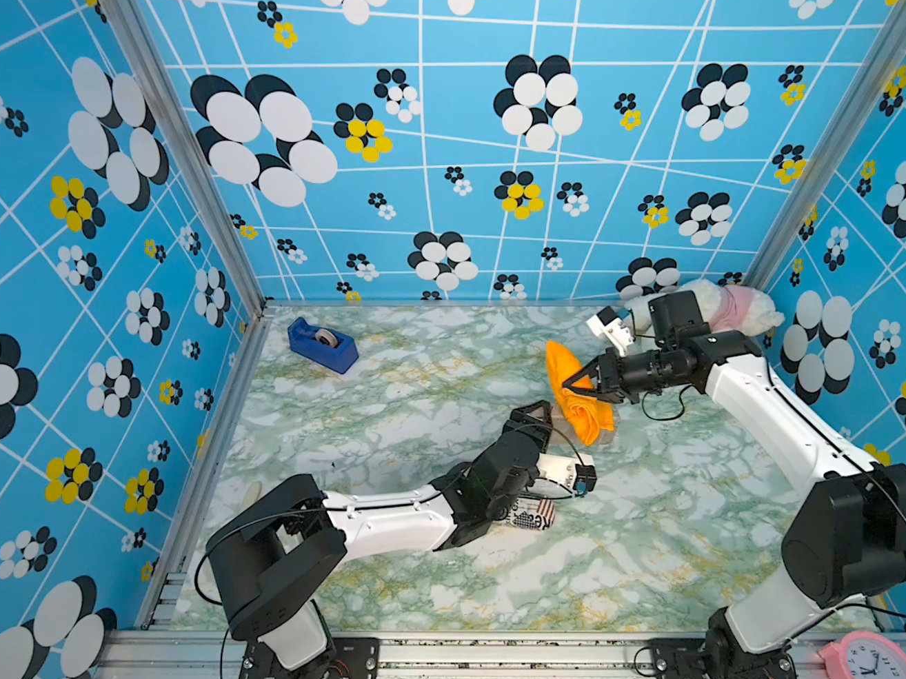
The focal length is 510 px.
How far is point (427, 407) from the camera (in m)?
1.045
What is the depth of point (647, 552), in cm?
85.8
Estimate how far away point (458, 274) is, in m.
1.208
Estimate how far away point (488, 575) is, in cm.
83.4
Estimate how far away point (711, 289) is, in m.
1.098
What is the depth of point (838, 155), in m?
0.929
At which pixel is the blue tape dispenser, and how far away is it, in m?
(335, 351), 1.071 m
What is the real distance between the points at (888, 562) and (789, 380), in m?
0.707
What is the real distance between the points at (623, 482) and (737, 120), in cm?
69.3
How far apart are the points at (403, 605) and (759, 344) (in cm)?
97.8
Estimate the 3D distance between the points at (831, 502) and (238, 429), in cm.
96.7
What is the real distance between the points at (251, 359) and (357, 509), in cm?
75.9
